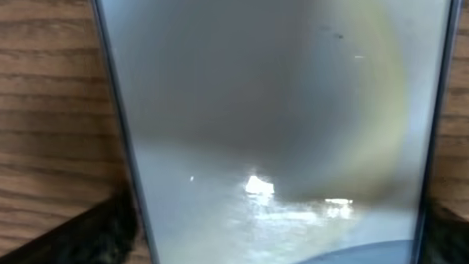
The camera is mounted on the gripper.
Operator: For the TCP to reach the phone at pixel <278, 20>, what translation is needed in the TCP frame in centimetres?
Robot: 0.2 centimeters to the right, 5.7 centimeters up and 0.1 centimeters forward to get there.
